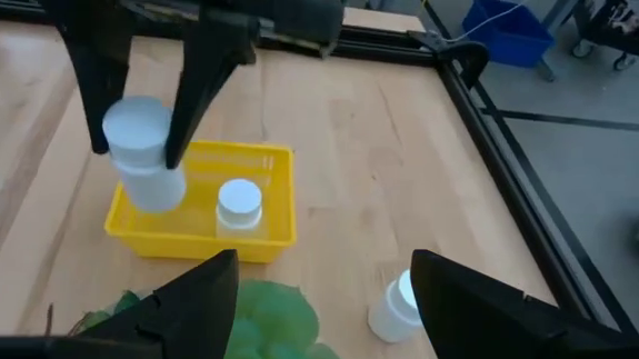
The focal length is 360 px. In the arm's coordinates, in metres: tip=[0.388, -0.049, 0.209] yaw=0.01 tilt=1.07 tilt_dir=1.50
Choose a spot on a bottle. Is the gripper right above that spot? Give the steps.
Bottle: pixel (137, 118)
Going straight down, the gripper lands at: (291, 339)
Error right in the picture: about -0.087 m
Error up in the picture: about 0.102 m
Picture right, in the arm's axes = (cos(yaw), sin(yaw)) = (cos(0.01), sin(0.01)) = (1.000, 0.010)
Picture up, in the arm's axes = (-sin(yaw), cos(yaw)) = (-0.010, 1.000)
Move = error right * picture right + error up * picture up = -0.087 * (1.000, 0.010) + 0.102 * (-0.010, 1.000) = (-0.088, 0.101) m
Goal = tip + move = (0.388, -0.049) + (-0.088, 0.101) = (0.300, 0.052) m
Distance to move = sqrt((-0.088)^2 + 0.101^2) = 0.134 m
Lined up (within 0.02 m)? 0.134 >= 0.02, so no
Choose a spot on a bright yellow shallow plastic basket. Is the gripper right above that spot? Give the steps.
Bright yellow shallow plastic basket: pixel (155, 235)
Going straight down, the gripper lands at: (291, 339)
Error right in the picture: about -0.096 m
Error up in the picture: about 0.108 m
Picture right, in the arm's axes = (cos(yaw), sin(yaw)) = (cos(0.01), sin(0.01)) = (1.000, 0.010)
Picture up, in the arm's axes = (-sin(yaw), cos(yaw)) = (-0.010, 1.000)
Move = error right * picture right + error up * picture up = -0.096 * (1.000, 0.010) + 0.108 * (-0.010, 1.000) = (-0.097, 0.107) m
Goal = tip + move = (0.388, -0.049) + (-0.097, 0.107) = (0.291, 0.058) m
Distance to move = sqrt((-0.097)^2 + 0.107^2) = 0.144 m
Lined up (within 0.02 m)? 0.144 >= 0.02, so no
